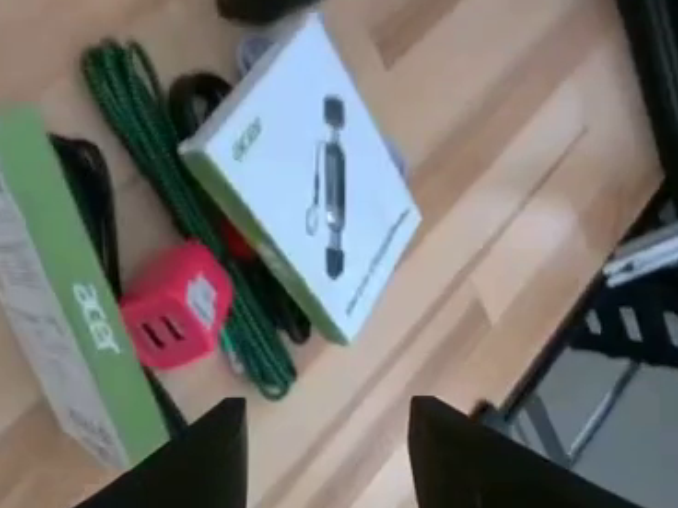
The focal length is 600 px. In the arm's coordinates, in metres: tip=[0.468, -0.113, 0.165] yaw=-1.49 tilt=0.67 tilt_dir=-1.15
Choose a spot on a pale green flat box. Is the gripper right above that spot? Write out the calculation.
Pale green flat box: pixel (46, 288)
Where the gripper would land: (147, 353)
Offset right in the image ≈ -0.026 m
Offset up in the image ≈ 0.021 m
Image right, in the arm's axes = (cos(yaw), sin(yaw)) = (cos(-1.49), sin(-1.49)) = (0.081, -0.997)
Image up, in the arm's axes = (-sin(yaw), cos(yaw)) = (0.997, 0.081)
Move = offset right × image right + offset up × image up = -0.026 × (0.081, -0.997) + 0.021 × (0.997, 0.081) = (0.019, 0.028) m
New position = tip + move = (0.468, -0.113) + (0.019, 0.028) = (0.487, -0.085) m
Length of the move = √(0.019² + 0.028²) = 0.034 m
Lined up (within 0.02 m)? 0.034 ≥ 0.02, so no
